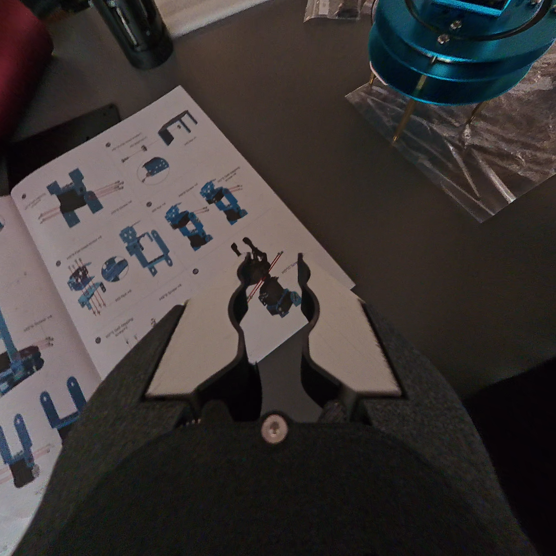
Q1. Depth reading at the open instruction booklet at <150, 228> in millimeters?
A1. 217 mm

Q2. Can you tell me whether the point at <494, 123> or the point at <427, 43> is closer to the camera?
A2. The point at <427, 43>

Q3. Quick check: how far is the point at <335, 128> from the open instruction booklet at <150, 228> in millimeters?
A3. 201 mm

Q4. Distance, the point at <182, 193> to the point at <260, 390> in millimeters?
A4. 191 mm

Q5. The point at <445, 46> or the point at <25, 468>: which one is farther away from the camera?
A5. The point at <25, 468>

